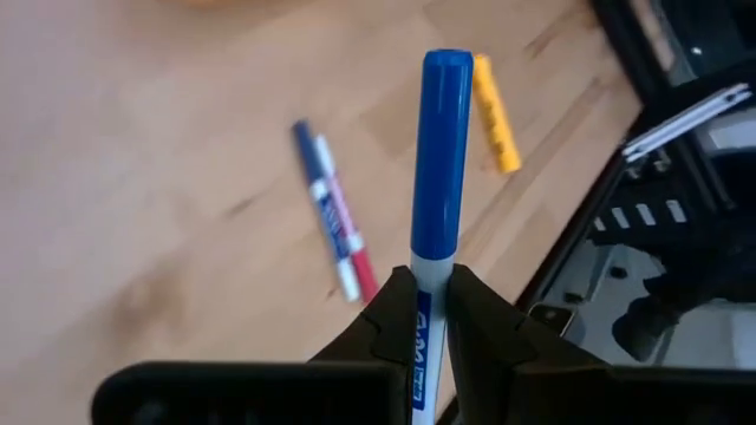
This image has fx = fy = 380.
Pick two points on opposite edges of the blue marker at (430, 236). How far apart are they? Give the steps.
Real span ≈ 1.1 cm
Edges: (411, 235), (456, 239)
Span in the image = √((456 - 411)² + (239 - 235)²) = 45 px
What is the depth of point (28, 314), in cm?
19.4
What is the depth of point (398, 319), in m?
0.07
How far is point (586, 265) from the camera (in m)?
0.44
